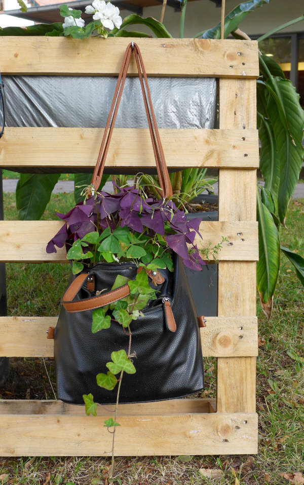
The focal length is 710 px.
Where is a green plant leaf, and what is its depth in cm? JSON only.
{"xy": [267, 256], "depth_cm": 182.7}
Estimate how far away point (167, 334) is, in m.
1.331
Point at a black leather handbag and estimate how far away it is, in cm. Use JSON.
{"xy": [150, 329], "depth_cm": 131.8}
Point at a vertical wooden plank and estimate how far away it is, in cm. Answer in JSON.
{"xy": [237, 271], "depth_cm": 148.9}
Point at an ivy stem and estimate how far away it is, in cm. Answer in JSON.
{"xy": [117, 405], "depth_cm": 134.6}
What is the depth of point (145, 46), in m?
1.434
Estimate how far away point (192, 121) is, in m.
1.474
